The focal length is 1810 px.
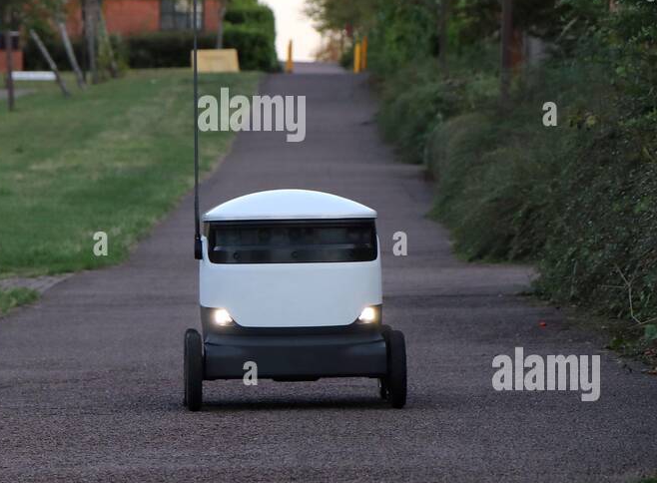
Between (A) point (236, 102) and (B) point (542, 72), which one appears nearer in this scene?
(B) point (542, 72)

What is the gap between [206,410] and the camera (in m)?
9.40

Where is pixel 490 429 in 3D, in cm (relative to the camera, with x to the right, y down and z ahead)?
(75, 87, 850)

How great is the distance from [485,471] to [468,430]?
4.40 feet

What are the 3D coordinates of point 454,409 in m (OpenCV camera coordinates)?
(0.64, 0.86, 9.32)

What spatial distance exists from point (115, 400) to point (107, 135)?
31.7 meters

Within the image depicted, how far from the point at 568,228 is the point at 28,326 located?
4583 mm

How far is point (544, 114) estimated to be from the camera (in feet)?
68.1

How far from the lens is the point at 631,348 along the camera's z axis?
11688mm

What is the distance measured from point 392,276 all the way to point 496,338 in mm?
5743

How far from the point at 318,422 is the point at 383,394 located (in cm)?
98

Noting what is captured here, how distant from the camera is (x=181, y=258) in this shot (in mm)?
21257

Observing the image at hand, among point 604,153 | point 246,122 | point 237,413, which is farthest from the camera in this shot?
point 246,122

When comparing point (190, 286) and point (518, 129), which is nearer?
point (190, 286)

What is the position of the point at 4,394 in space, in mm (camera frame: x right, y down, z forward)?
(-1879, 890, 10503)

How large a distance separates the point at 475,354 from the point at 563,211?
4554mm

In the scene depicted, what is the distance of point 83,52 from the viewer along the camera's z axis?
237ft

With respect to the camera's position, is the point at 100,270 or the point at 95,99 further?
the point at 95,99

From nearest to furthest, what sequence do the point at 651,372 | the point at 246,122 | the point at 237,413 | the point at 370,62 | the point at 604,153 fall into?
the point at 237,413 < the point at 651,372 < the point at 604,153 < the point at 246,122 < the point at 370,62

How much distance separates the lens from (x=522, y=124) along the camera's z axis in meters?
24.1

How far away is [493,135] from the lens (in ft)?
81.6

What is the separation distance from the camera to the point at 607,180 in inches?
582

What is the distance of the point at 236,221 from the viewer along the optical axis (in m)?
8.99
